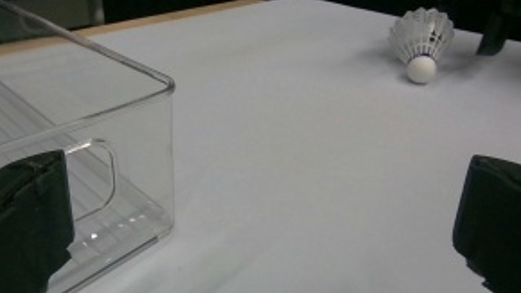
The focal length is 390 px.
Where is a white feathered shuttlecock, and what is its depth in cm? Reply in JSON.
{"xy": [421, 38], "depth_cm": 39.1}
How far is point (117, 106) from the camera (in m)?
0.139
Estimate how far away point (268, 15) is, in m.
0.583
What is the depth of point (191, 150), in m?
0.265
